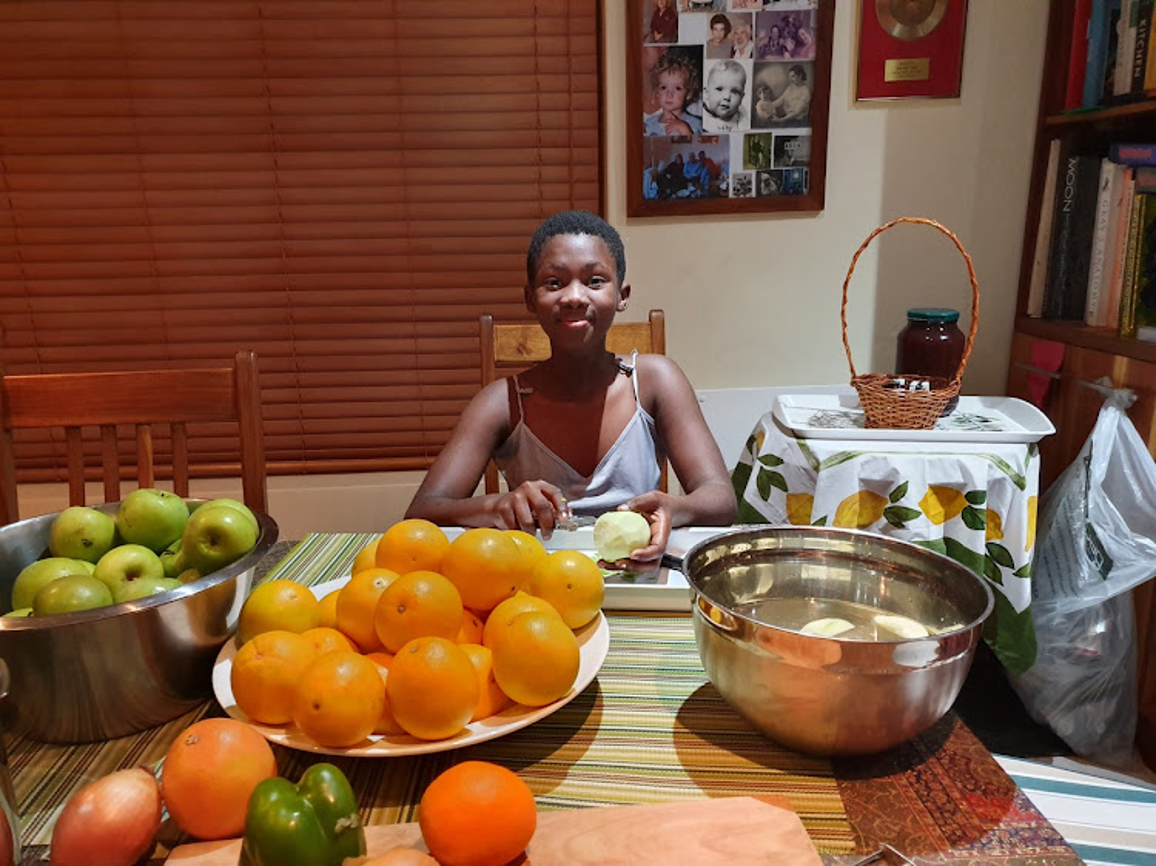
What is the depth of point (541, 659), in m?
0.610
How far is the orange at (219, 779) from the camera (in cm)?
50.6
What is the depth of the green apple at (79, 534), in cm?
76.9
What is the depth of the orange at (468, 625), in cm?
69.3
